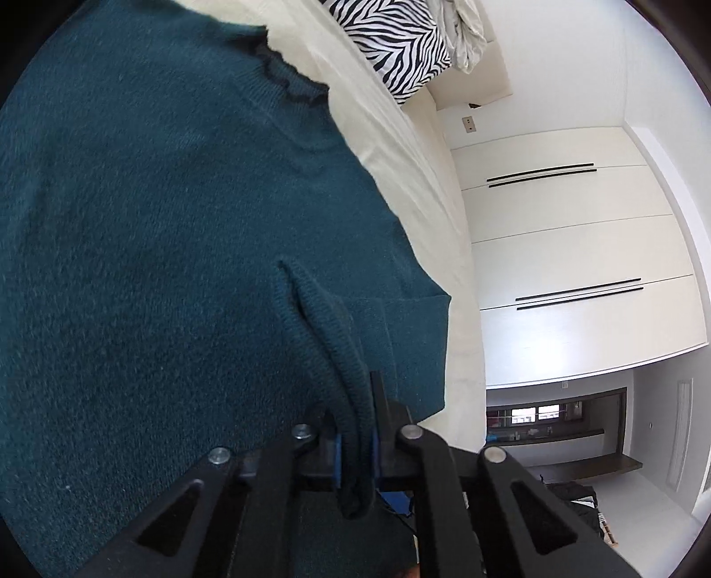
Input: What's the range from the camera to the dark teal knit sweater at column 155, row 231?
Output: Depth: 9.3 cm.
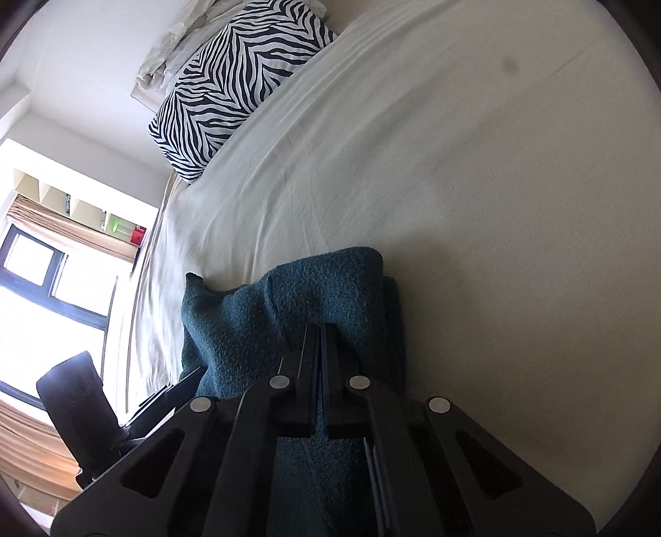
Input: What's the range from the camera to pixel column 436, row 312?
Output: Depth: 10.1 cm.
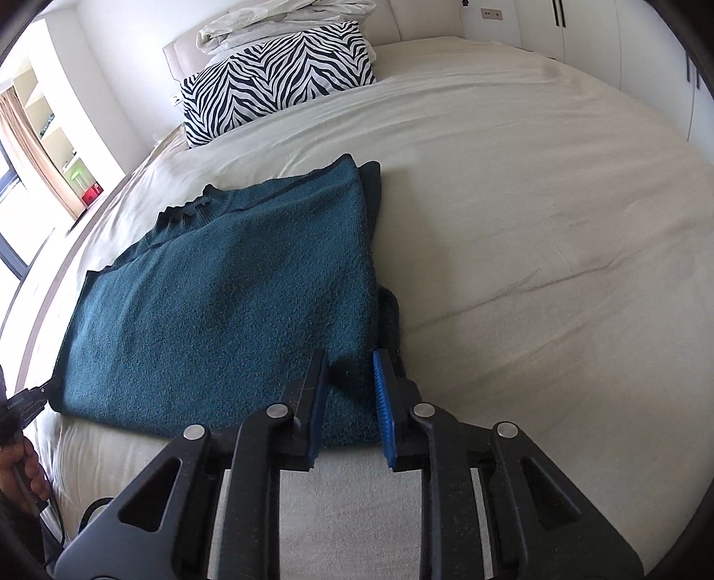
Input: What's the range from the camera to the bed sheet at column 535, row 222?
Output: Depth: 15.4 cm.
